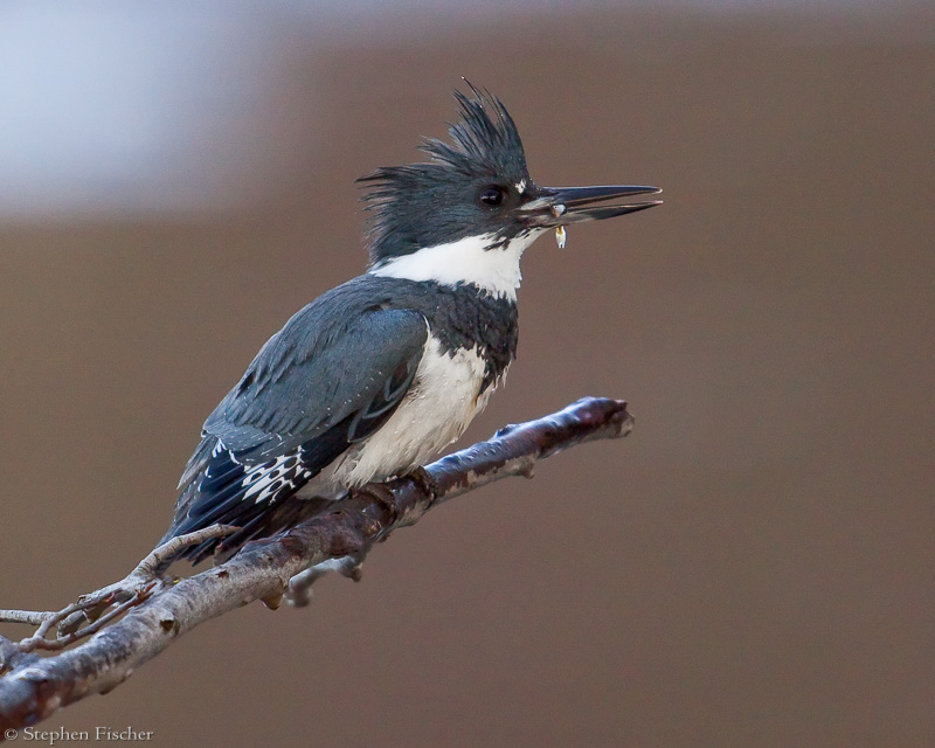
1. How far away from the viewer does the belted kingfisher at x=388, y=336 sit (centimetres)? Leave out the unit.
62.0
